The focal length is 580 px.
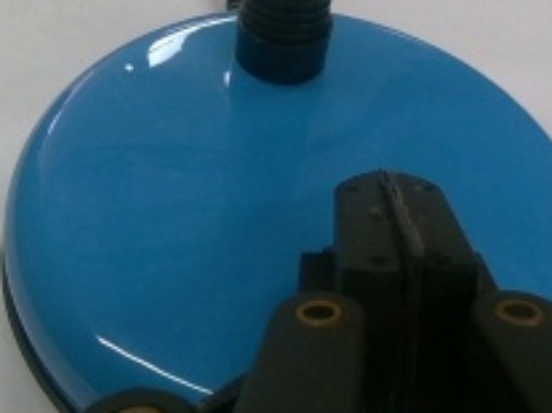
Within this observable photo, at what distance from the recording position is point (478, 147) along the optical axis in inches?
5.58

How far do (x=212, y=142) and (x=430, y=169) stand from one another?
0.052 meters

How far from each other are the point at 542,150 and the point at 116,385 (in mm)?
115

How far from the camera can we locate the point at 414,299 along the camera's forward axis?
7.6 centimetres

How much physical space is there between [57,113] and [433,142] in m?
0.090

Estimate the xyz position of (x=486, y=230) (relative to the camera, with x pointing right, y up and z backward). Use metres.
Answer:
(0.047, -0.005, -0.125)

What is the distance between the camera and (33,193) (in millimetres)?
124

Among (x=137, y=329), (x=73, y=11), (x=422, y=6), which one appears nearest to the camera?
(x=137, y=329)

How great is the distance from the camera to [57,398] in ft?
0.384

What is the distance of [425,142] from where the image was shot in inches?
5.56

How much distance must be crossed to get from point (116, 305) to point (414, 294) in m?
0.059

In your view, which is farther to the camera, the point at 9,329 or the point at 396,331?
the point at 9,329

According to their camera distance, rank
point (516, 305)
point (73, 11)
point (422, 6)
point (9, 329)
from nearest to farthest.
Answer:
1. point (516, 305)
2. point (9, 329)
3. point (73, 11)
4. point (422, 6)

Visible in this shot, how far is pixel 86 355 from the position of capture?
0.106m

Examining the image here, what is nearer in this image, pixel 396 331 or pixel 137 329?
pixel 396 331

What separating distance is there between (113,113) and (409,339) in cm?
9.2

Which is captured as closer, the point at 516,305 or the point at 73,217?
the point at 516,305

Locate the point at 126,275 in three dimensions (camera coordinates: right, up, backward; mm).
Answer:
(-28, -13, -113)

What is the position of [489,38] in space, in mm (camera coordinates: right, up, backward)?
(84, 66, -221)

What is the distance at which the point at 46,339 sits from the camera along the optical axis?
0.363ft

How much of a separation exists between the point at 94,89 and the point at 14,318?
5.6 centimetres

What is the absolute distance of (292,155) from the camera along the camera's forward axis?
135 mm

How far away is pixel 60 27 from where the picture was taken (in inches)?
7.85
